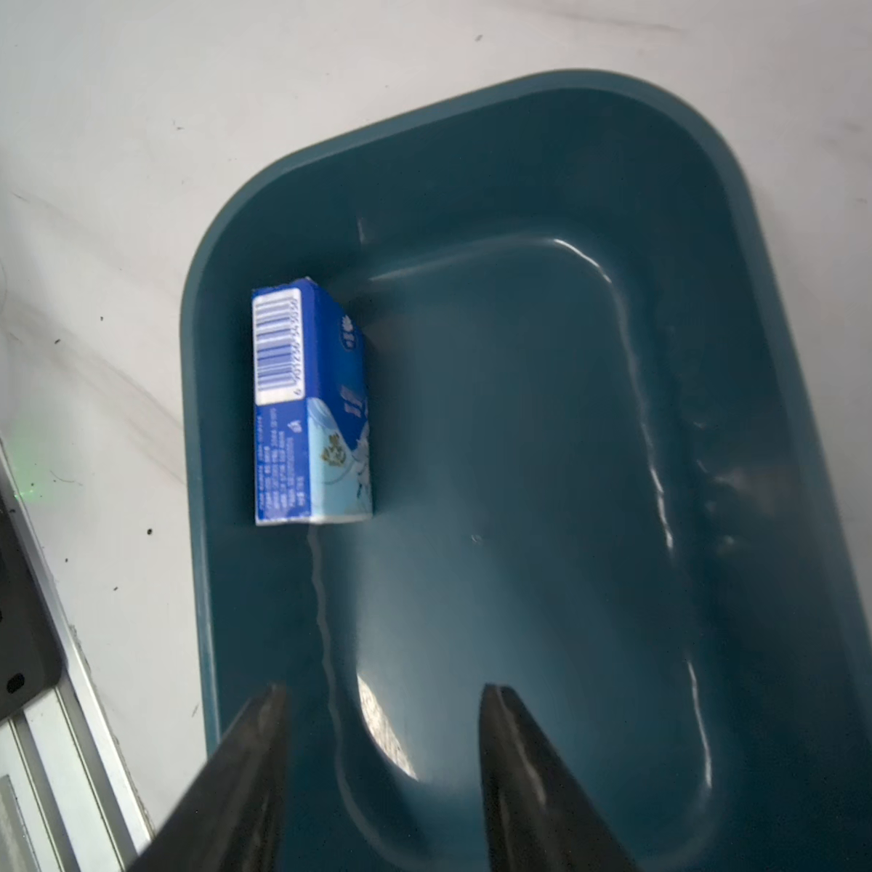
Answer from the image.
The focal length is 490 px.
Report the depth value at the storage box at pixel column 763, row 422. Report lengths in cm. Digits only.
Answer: 12.6
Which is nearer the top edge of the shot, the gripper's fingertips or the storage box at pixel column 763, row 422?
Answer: the storage box at pixel column 763, row 422
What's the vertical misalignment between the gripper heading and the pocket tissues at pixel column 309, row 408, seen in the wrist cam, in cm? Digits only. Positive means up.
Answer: 2.6
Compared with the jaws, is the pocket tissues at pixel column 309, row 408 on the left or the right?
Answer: left
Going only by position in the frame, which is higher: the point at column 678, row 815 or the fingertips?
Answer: the fingertips
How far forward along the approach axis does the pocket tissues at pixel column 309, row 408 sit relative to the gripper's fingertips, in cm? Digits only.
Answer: 8.1
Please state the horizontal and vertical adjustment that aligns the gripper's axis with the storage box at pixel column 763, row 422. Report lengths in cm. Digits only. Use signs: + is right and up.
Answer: (9.6, 3.5)
